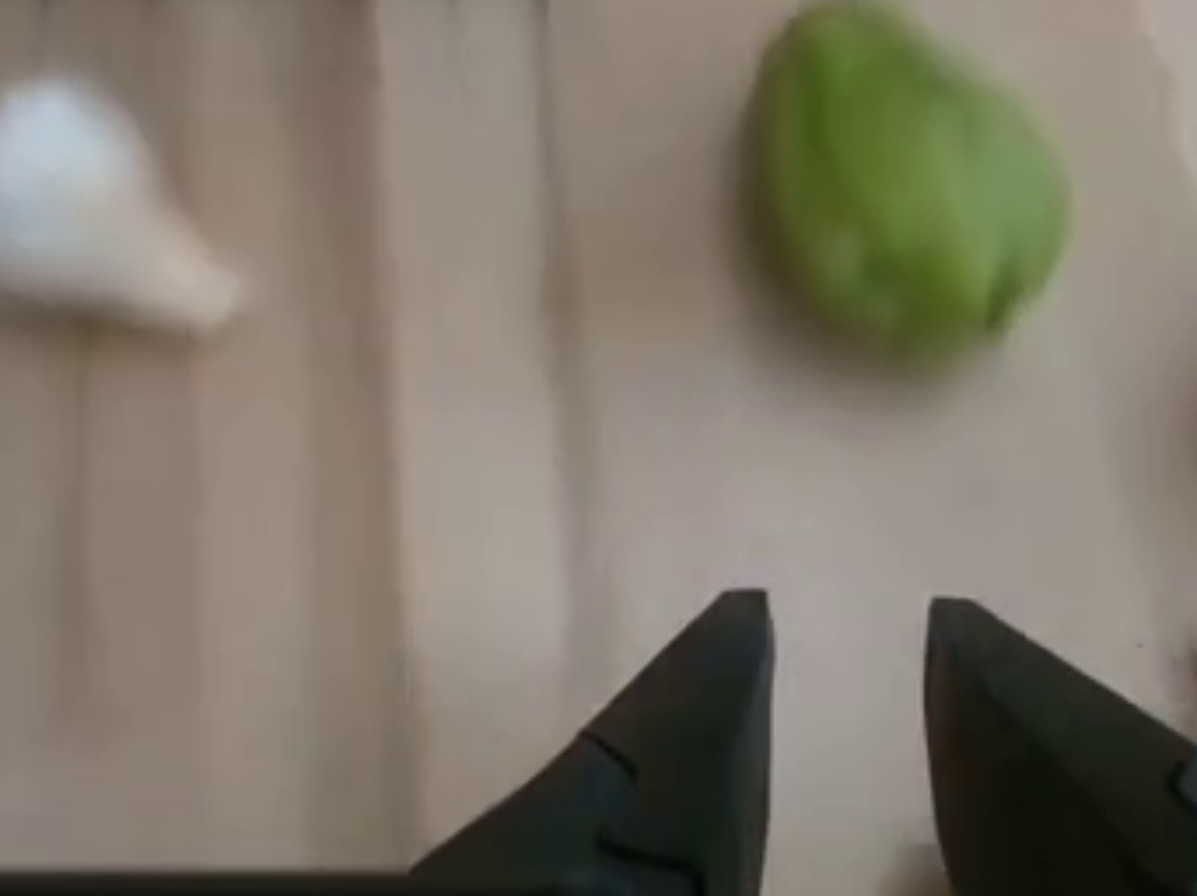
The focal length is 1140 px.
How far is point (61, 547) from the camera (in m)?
0.257
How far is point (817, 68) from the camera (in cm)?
28.1
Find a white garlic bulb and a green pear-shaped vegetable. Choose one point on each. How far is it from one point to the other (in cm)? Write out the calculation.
White garlic bulb: at (57, 229), depth ≈ 24.4 cm
Green pear-shaped vegetable: at (911, 176), depth ≈ 26.2 cm
Difference in the image plane ≈ 18.8 cm
Depth difference = 26.2 - 24.4 = 1.8 cm
Total distance = √(difference in the image plane² + depth difference²) = √(18.8² + 1.8²) = 18.9 cm
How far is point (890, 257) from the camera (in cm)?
26.5
